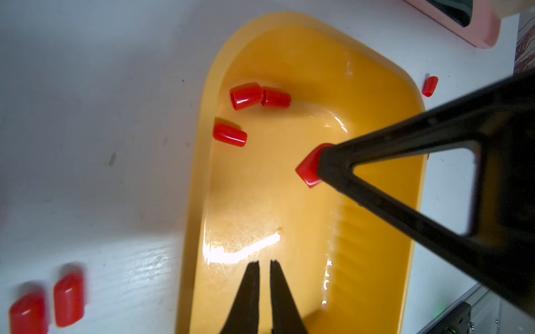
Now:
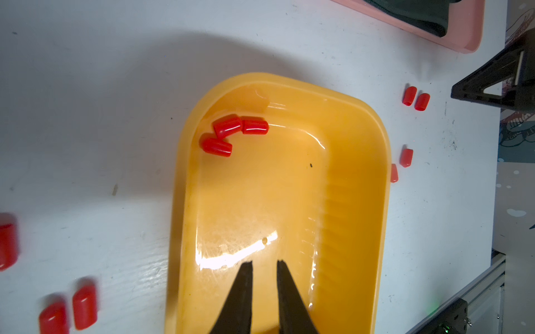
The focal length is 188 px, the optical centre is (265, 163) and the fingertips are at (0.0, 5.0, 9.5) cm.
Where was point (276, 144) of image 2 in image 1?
[296, 124]
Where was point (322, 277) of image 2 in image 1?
[338, 274]
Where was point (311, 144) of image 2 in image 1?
[333, 126]
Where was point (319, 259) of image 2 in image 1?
[335, 254]
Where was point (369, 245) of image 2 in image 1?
[398, 238]
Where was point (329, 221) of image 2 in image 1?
[348, 212]
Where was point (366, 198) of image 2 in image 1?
[396, 186]
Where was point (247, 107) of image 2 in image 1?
[270, 75]
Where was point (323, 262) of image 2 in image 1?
[340, 258]
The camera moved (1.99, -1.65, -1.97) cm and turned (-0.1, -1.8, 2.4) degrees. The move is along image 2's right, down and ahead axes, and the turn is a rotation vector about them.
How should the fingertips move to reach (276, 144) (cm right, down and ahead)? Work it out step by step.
Match in image 1: (296, 124)
Lens distortion: small
Corrected for the turn = (296, 124) rotated by (0.1, 1.8, -2.4) degrees = (300, 122)
Shift in x = 300 − 276 = 24 px
Pixels from centre = 300 − 265 = 35 px
Depth = (focal length × move right − pixels from centre × move ahead) / shift = (188 × 1.99 − 35 × (-1.97)) / 24 = (374.12 − (-68.95)) / 24 = 443.07 / 24 = 18.5 cm
Right of the camera = (x − centre x) × depth / focal length = (276 − 265) × 18.5 / 188 = 1.1 cm
Down from the camera = (y − centre y) × depth / focal length = (144 − 163) × 18.5 / 188 = -1.9 cm
Offset = (right, down, depth) − fingertips = (1.1, -1.9, 18.5) − (0.0, 5.0, 9.5) = (1.1, -6.9, 9.0) cm
If I closed now, would that point be between the fingertips? no
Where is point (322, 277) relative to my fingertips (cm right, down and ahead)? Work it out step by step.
Match in image 1: (338, 274)
Lens distortion: small
Corrected for the turn = (338, 274) rotated by (0.1, 1.8, -2.4) degrees = (349, 272)
Shift in x = 349 − 322 = 27 px
Pixels from centre = 349 − 265 = 84 px
Depth = (focal length × move right − pixels from centre × move ahead) / shift = (188 × 1.99 − 84 × (-1.97)) / 27 = (374.12 − (-165.48)) / 27 = 539.6 / 27 = 20.0 cm
Right of the camera ≈ 6.1 cm
Down from the camera ≈ 11.4 cm
Offset = (right, down, depth) − fingertips = (6.1, 11.4, 20.0) − (0.0, 5.0, 9.5) = (6.1, 6.4, 10.5) cm
If I closed now, would that point be between the fingertips? no
